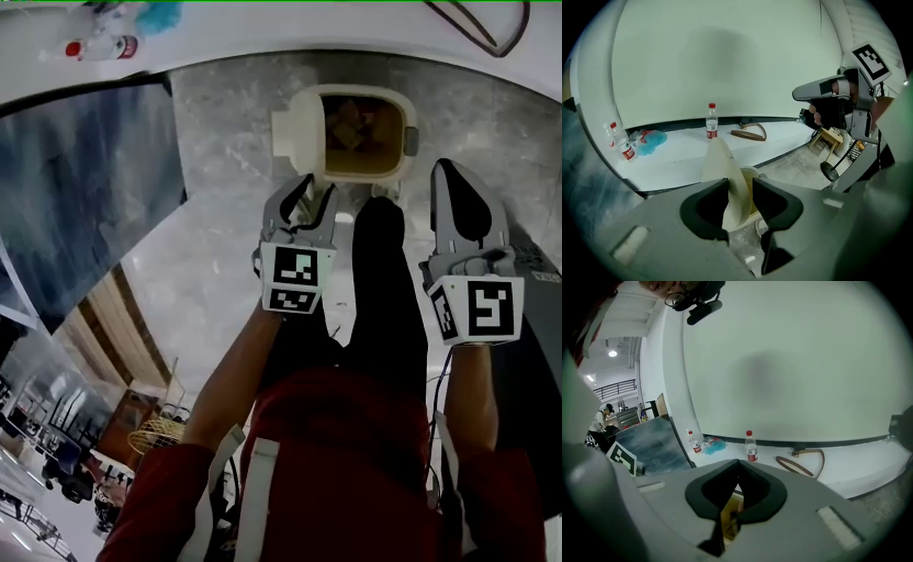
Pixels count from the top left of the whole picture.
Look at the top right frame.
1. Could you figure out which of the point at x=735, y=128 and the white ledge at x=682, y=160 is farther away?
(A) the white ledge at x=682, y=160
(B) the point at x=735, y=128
(B) the point at x=735, y=128
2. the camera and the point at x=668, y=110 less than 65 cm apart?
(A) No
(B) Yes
(B) Yes
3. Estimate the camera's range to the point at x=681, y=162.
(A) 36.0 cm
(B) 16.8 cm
(A) 36.0 cm
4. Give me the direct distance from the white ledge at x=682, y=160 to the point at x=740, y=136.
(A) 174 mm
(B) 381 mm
(B) 381 mm
